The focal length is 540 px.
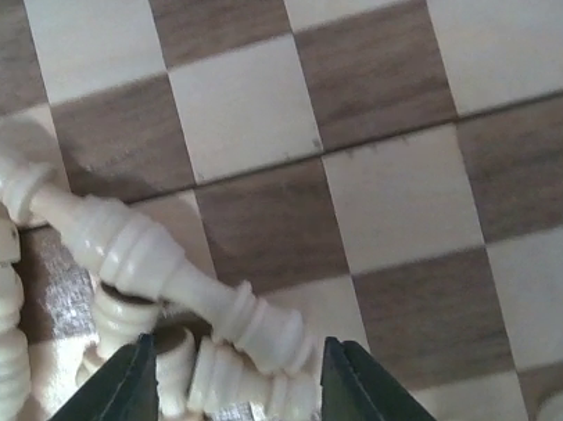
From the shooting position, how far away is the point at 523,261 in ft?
0.420

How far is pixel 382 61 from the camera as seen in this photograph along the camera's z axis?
0.125 m

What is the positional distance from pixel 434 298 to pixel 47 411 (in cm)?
9.8

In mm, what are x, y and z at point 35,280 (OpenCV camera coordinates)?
(-61, 18, 130)

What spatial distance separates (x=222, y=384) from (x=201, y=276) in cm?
2.4

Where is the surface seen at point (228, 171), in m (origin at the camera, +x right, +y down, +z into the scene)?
(-0.013, -0.009, 0.127)

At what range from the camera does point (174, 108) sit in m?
0.126

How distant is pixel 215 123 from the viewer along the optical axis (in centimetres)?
12.6

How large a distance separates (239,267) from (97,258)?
1.30 inches

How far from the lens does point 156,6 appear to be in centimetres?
12.5

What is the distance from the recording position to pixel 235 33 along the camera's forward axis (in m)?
0.125

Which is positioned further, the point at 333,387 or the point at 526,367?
the point at 526,367

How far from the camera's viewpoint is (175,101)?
0.413ft

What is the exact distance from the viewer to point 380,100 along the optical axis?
4.93 inches

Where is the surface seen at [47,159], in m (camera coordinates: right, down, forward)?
(-0.057, -0.012, 0.127)

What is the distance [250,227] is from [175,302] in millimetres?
25

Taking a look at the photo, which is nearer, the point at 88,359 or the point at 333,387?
the point at 333,387

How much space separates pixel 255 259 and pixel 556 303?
0.223 ft

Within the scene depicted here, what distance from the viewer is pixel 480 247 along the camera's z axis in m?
0.128

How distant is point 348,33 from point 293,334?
6.8 centimetres
